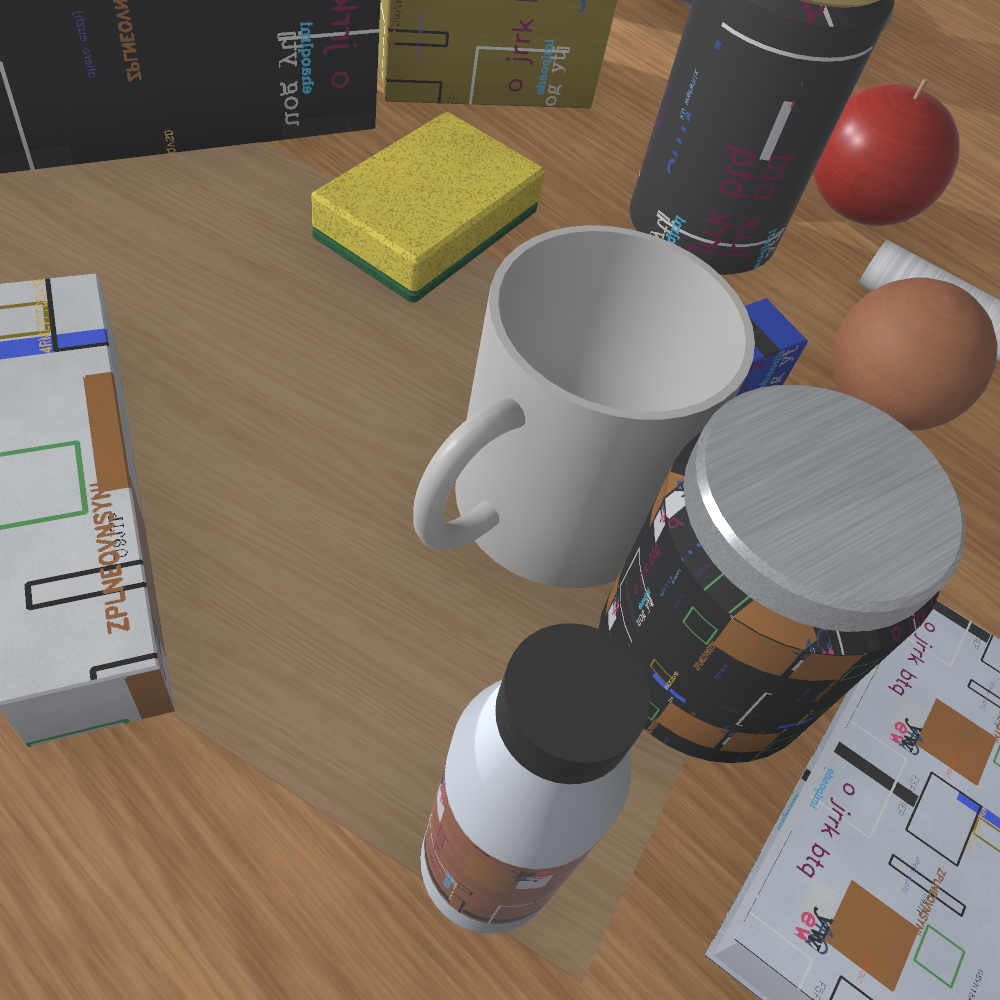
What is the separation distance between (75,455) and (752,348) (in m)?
0.229

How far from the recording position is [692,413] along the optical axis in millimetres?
280

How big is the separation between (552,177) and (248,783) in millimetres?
352

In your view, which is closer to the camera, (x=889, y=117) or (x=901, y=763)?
(x=901, y=763)

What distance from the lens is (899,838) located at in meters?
0.292

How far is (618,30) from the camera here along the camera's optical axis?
1.981 ft

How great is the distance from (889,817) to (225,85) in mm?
425

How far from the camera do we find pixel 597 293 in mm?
347

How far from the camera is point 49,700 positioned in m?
0.275

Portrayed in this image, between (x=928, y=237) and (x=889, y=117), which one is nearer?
(x=889, y=117)

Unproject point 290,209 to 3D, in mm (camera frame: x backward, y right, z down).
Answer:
(-458, -103, -142)

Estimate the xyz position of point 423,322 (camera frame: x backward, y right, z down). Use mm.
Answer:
(-427, -35, -81)

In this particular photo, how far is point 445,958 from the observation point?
0.915 feet

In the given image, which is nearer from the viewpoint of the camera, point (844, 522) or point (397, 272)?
point (844, 522)

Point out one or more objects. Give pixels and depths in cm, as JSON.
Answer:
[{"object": "bottle", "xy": [533, 777], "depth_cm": 19.5}, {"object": "jar", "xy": [781, 567], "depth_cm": 24.0}]

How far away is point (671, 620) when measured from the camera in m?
0.277

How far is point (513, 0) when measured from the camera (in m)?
0.487

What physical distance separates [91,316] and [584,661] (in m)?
0.258
